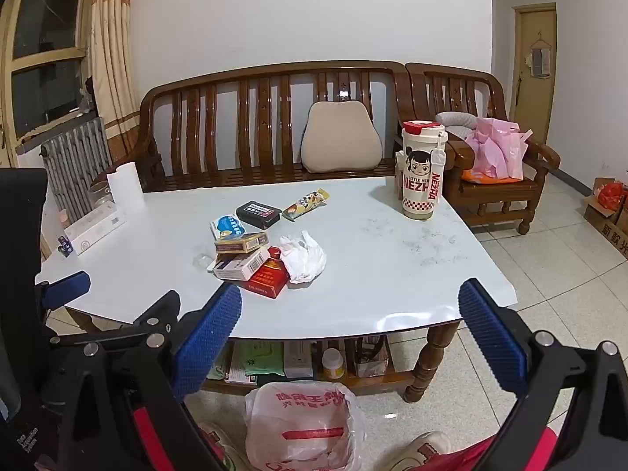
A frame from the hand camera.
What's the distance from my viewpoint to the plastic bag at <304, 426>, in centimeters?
approx. 54.7 centimeters
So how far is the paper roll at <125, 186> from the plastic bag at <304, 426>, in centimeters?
approx. 80.9 centimeters
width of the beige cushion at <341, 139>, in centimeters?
approx. 38.4 centimeters
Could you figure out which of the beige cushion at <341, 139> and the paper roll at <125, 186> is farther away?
the beige cushion
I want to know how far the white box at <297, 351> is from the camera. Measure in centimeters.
approx. 56.5 centimeters
